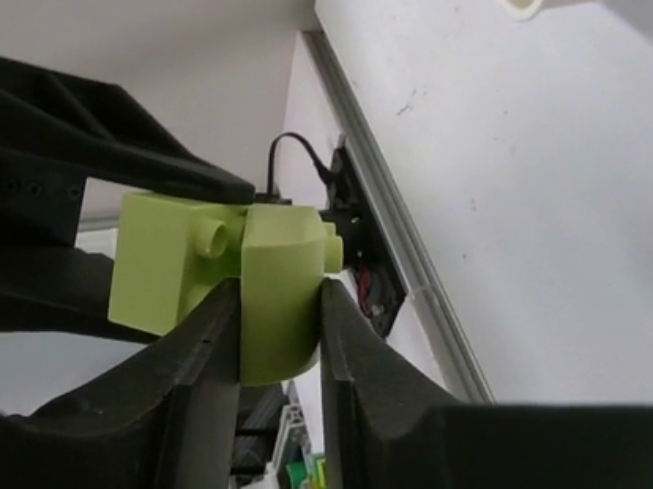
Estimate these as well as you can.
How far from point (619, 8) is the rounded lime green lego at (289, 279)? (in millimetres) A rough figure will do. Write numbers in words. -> Two hundred thirty-one millimetres.
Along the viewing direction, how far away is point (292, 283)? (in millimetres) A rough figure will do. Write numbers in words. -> One hundred thirty-six millimetres.
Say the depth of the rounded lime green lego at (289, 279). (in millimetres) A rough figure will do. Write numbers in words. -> One hundred thirty-five millimetres.
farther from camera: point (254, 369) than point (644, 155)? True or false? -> False.
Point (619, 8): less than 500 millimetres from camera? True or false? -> True.
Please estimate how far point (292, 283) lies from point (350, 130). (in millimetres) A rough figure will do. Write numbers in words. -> Four hundred ninety-seven millimetres.
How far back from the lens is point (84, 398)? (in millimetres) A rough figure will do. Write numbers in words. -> Seventy-seven millimetres.
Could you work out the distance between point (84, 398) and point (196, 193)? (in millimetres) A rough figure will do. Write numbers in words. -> Eighty-four millimetres.
